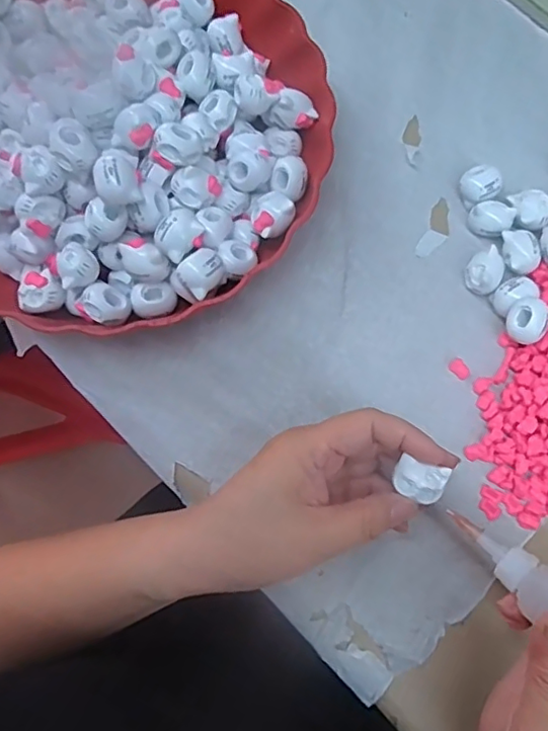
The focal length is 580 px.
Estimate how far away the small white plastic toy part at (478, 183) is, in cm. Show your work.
Edge pixels: (459, 191), (501, 174)
Actual span ≈ 2.8 cm
Span in pixels = √((501 − 459)² + (191 − 174)²) = 45 px
Distance = focal length × actual span ÷ span in pixels = 580 × 2.8 ÷ 45 = 36.1 cm
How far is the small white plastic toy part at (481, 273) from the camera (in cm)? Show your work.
Edge pixels: (500, 253), (468, 289)
Actual span ≈ 2.9 cm
Span in pixels = √((500 − 468)² + (289 − 253)²) = 48 px
Distance = focal length × actual span ÷ span in pixels = 580 × 2.9 ÷ 48 = 35.0 cm
